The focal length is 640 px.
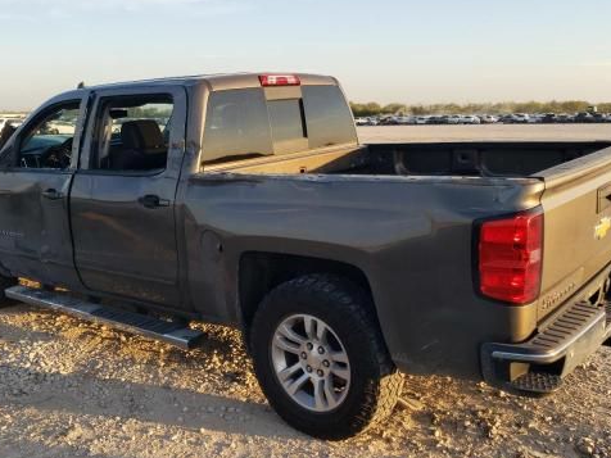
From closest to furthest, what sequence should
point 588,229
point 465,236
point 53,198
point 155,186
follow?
point 465,236, point 588,229, point 155,186, point 53,198

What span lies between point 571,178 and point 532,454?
1408 millimetres

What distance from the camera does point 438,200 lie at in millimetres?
2840

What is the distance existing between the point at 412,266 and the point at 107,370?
252 cm

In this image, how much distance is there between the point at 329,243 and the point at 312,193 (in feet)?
0.88

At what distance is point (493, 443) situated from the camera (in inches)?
134

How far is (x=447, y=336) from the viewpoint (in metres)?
2.95

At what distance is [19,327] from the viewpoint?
211 inches

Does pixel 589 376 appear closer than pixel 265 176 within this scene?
No

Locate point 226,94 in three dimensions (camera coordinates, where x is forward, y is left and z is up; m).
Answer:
(4.16, 0.51, 0.88)

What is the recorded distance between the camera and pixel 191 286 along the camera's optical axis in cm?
395

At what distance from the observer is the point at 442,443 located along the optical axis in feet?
11.3

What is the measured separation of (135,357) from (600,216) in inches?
126

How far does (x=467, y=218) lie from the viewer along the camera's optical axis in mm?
2759

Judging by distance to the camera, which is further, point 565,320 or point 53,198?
point 53,198

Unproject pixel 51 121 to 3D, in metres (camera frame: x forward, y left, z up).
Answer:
(5.06, 2.02, 0.86)

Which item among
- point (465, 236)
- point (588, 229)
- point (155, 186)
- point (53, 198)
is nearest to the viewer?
point (465, 236)

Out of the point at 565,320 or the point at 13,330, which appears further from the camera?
the point at 13,330

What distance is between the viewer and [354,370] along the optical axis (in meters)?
3.27

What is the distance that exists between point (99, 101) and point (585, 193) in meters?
3.22

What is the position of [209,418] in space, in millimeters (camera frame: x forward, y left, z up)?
(3741, 560, -1111)

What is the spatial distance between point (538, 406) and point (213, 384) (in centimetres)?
200

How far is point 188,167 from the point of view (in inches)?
153
